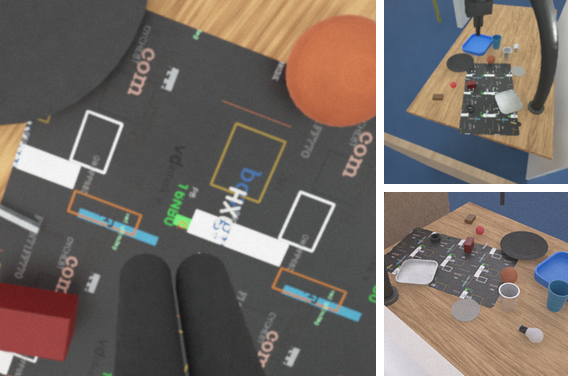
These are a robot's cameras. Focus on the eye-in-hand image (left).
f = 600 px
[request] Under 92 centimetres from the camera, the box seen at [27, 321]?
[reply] Yes
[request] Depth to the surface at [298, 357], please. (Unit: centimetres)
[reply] Estimated at 45.2 centimetres.
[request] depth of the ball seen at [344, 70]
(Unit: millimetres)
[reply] It's 340 millimetres away.
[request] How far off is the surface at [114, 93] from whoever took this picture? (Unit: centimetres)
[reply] That's 40.4 centimetres.
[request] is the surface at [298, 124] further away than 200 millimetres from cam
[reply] Yes
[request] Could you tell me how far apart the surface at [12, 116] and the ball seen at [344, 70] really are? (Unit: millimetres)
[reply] The distance is about 209 millimetres.
